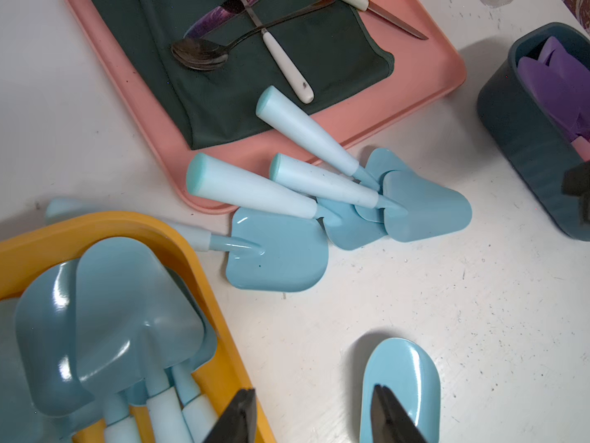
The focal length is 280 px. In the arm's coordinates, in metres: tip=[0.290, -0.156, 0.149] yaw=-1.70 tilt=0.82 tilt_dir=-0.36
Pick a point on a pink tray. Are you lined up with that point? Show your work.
Pink tray: at (424, 81)
Spot straight below the gripper: (273, 366)
Error right in the picture ≈ 0.175 m
Error up in the picture ≈ 0.306 m
Picture right, in the arm's axes = (cos(yaw), sin(yaw)) = (cos(-1.70), sin(-1.70)) = (-0.129, -0.992)
Picture up, in the arm's axes = (-sin(yaw), cos(yaw)) = (0.992, -0.129)
Move = error right * picture right + error up * picture up = 0.175 * (-0.129, -0.992) + 0.306 * (0.992, -0.129) = (0.281, -0.213) m
New position = tip + move = (0.290, -0.156) + (0.281, -0.213) = (0.571, -0.369) m
Length of the move = sqrt(0.281^2 + (-0.213)^2) = 0.353 m
Lined up (within 0.02 m)? 0.353 >= 0.02, so no
